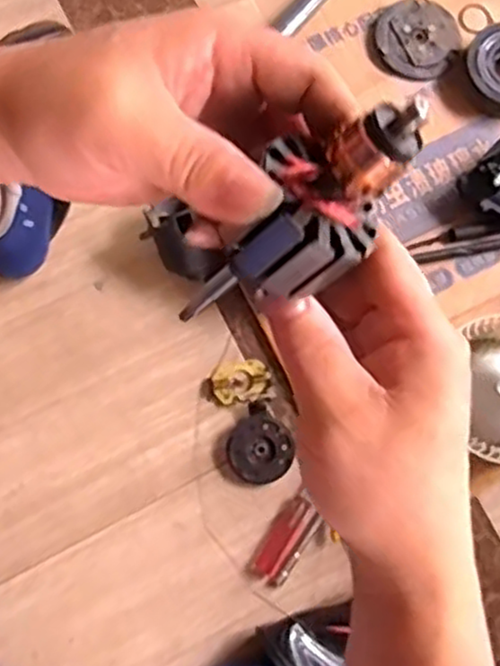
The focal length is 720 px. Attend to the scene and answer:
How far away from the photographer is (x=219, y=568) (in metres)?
0.757

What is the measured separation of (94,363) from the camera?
789 mm

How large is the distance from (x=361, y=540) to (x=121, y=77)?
0.567 ft

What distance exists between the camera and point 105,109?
0.697ft

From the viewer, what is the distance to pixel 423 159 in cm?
83.5

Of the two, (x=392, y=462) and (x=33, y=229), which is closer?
(x=392, y=462)

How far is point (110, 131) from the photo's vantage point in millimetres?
216

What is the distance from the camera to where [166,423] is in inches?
30.65

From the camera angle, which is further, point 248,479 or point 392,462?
point 248,479

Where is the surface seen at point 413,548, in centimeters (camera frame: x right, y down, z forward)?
(5.6, 7.3, 25.0)

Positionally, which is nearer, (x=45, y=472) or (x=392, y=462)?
(x=392, y=462)

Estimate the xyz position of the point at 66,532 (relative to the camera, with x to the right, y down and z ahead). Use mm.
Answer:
(-192, 207, 760)

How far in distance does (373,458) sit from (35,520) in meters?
0.598

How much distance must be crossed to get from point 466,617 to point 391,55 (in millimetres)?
741

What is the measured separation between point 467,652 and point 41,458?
1.953ft

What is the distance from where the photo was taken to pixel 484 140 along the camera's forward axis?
83.6cm

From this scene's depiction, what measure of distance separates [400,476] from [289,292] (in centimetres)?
7.3

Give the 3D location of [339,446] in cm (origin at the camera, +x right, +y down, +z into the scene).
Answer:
(3.0, 3.8, 24.7)

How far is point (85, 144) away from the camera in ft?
0.723

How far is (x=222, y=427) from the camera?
775 millimetres

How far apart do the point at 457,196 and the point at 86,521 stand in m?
0.544
